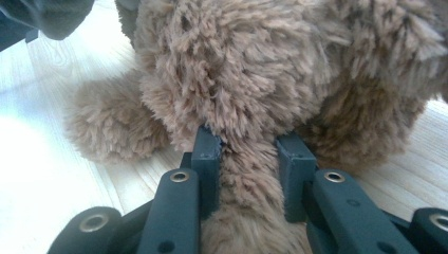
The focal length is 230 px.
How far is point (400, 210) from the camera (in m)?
0.112
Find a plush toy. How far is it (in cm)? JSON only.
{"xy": [248, 79], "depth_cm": 8.1}
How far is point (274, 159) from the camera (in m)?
0.087
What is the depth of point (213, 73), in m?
0.086
